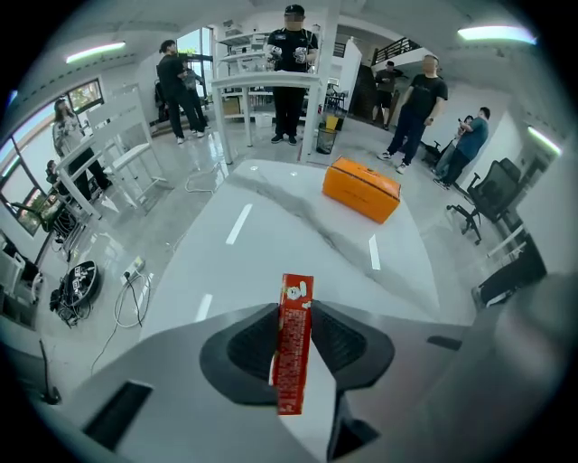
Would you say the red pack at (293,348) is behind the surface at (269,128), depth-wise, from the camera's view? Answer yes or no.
No
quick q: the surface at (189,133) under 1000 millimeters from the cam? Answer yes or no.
No
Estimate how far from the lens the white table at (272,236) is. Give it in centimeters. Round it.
That's 23 centimeters.
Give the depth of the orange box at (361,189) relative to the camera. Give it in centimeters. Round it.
Roughly 24 centimeters.
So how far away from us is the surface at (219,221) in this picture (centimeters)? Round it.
Its depth is about 24 centimeters.
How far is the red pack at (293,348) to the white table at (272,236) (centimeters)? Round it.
I'd say 17 centimeters.
